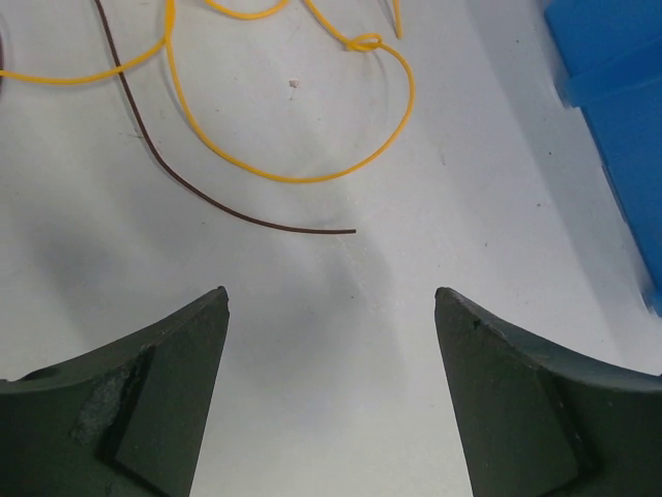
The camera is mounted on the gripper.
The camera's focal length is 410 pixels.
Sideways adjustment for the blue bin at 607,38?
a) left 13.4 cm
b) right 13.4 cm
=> b)
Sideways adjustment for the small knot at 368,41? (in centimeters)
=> Right 1.8 cm.
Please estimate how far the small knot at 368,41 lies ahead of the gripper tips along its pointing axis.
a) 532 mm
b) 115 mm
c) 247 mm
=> b)
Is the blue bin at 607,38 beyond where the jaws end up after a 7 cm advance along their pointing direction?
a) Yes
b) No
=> a)
